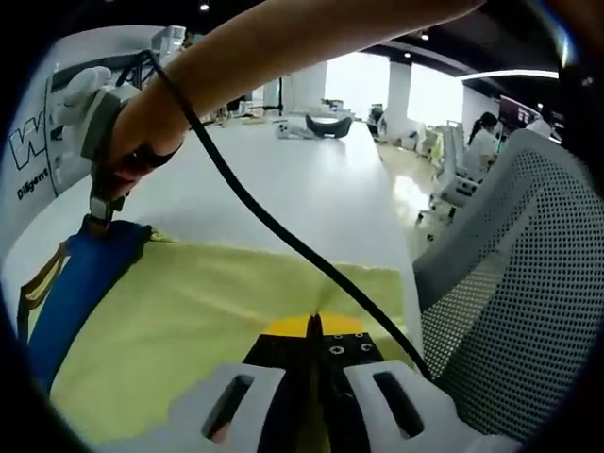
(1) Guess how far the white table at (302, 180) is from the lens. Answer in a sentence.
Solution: From where the picture was taken, the white table at (302, 180) is about 30.7 cm away.
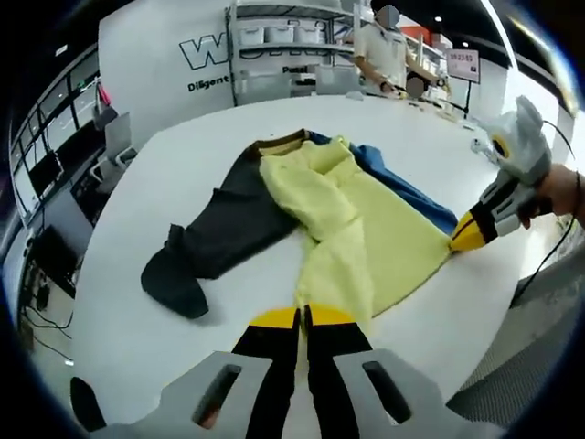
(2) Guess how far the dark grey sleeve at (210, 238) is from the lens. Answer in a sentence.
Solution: From where the picture was taken, the dark grey sleeve at (210, 238) is about 22.1 cm away.
